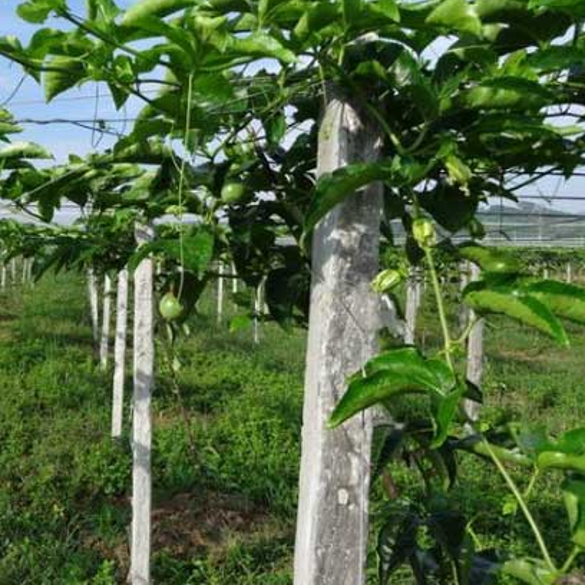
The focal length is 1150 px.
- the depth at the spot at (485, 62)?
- Close to 59.5 inches.
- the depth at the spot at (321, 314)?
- Close to 62.7 inches.
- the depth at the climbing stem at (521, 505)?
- Close to 56.3 inches.
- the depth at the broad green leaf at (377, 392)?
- Close to 53.4 inches.
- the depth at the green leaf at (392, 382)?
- Close to 53.2 inches.
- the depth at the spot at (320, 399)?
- Close to 62.0 inches.
